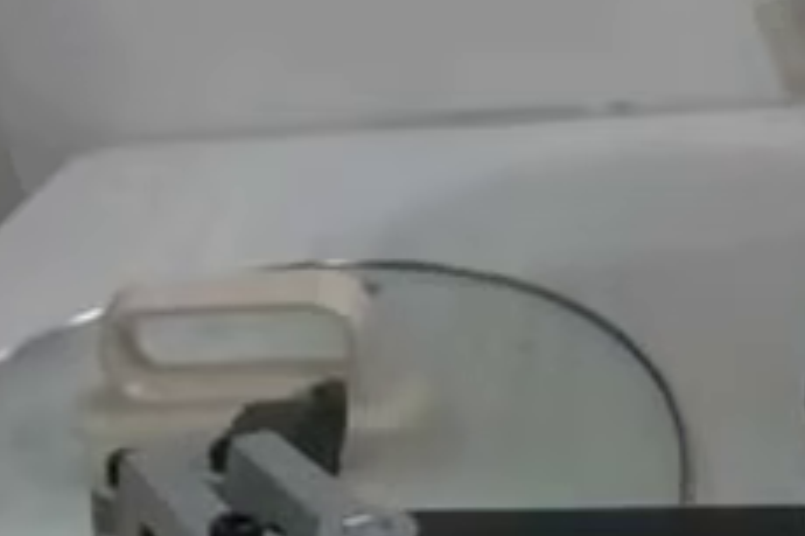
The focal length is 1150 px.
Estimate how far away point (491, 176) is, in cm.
60.9
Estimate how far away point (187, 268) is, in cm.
53.5
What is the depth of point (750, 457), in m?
0.373
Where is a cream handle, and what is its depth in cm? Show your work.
Position in the image: (155, 380)
Edge pixels: (99, 344), (358, 331)
Apparent span = sqrt((358 - 99)^2 + (344 - 331)^2) = 259 px
Real span: about 8.1 cm
Distance from the camera = focal length * real span / apparent span = 1150 * 8.1 / 259 = 36.0 cm
